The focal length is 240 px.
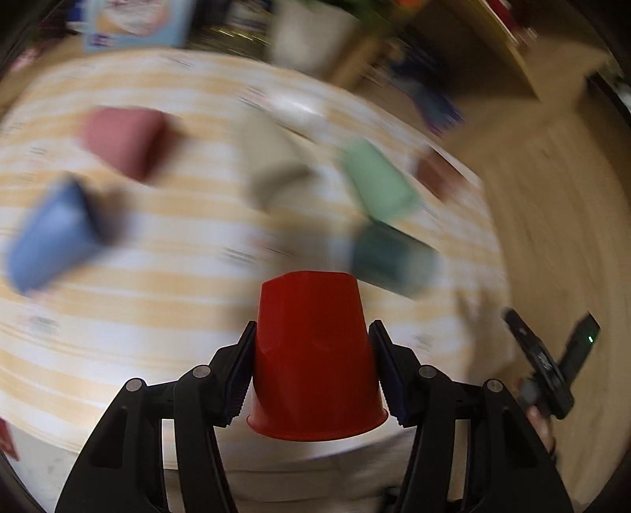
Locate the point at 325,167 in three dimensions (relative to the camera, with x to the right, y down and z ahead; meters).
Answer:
(0.015, -0.125, 0.303)

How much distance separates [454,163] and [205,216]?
2.050 ft

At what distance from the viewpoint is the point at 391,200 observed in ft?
0.846

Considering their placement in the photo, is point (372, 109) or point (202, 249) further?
point (372, 109)

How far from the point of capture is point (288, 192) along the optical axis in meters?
0.263

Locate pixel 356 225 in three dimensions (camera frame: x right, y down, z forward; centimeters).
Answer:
(5.3, -4.5, 29.6)

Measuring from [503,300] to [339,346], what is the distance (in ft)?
2.006

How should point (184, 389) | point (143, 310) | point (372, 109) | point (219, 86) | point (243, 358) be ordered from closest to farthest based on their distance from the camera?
point (184, 389) < point (243, 358) < point (143, 310) < point (219, 86) < point (372, 109)

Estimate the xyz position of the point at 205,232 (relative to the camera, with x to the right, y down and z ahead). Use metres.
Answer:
(-0.101, -0.028, 0.211)

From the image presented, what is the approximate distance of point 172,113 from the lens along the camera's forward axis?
0.225 meters

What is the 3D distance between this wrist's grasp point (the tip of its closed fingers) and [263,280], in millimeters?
106

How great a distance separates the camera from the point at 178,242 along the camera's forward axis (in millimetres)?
196

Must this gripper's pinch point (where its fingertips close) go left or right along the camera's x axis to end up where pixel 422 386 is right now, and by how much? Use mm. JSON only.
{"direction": "right", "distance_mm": 36}

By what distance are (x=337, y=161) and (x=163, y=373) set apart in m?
0.325

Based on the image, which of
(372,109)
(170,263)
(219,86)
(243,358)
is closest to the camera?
(243,358)

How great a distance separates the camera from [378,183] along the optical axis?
267mm

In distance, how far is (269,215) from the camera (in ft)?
0.807

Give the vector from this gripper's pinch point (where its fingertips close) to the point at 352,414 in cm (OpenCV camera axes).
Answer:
(1.4, 1.9, -5.7)

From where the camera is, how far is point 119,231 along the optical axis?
17.0 centimetres

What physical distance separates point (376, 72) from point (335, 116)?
34.9 centimetres

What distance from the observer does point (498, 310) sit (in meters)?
0.438

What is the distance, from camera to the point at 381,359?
0.296 feet

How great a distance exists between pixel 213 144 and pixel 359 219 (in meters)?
0.202

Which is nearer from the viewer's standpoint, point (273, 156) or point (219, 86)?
point (273, 156)

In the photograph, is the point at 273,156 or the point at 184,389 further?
the point at 273,156

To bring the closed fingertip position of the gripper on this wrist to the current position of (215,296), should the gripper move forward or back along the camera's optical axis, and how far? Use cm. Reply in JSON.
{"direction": "forward", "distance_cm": 6.8}

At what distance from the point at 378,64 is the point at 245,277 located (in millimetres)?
654
